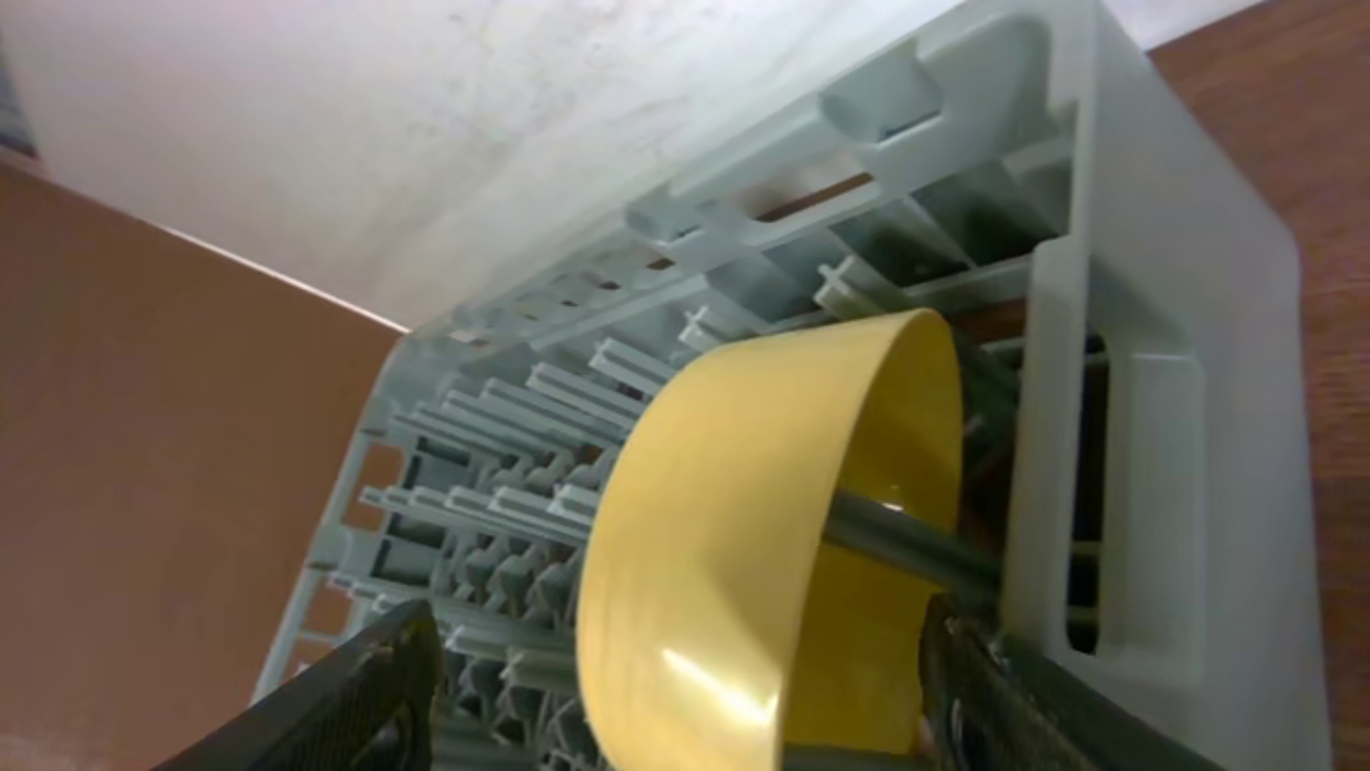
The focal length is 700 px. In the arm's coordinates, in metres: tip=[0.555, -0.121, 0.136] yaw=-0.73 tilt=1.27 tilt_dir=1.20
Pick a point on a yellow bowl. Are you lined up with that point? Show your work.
Yellow bowl: at (728, 579)
Spot straight below the gripper: (764, 657)
Error right in the image ≈ -0.005 m
Error up in the image ≈ 0.013 m
Image right, in the arm's axes = (cos(yaw), sin(yaw)) = (cos(-0.73), sin(-0.73)) = (0.745, -0.667)
Image up, in the arm's axes = (-sin(yaw), cos(yaw)) = (0.667, 0.745)
Move = error right × image right + error up × image up = -0.005 × (0.745, -0.667) + 0.013 × (0.667, 0.745) = (0.005, 0.013) m
New position = tip + move = (0.555, -0.121) + (0.005, 0.013) = (0.560, -0.108) m
Length of the move = √(0.005² + 0.013²) = 0.014 m
Lined up (within 0.02 m)? 0.014 < 0.02, so yes
